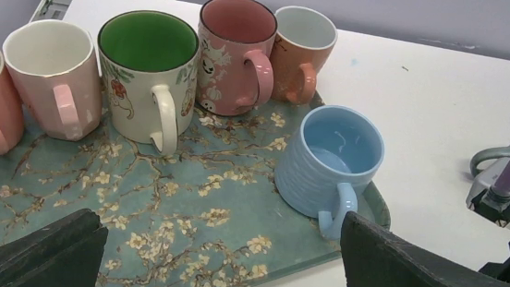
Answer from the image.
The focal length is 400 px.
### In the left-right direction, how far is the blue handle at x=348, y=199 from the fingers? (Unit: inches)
Right by 4.4 in.

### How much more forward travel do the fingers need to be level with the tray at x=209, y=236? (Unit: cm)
13.0 cm.

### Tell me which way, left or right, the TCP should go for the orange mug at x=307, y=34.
Right.

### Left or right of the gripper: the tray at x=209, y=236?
Left.

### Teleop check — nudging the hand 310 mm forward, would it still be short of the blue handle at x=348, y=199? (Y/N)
N.

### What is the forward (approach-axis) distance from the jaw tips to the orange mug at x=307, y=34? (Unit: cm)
36.0 cm.

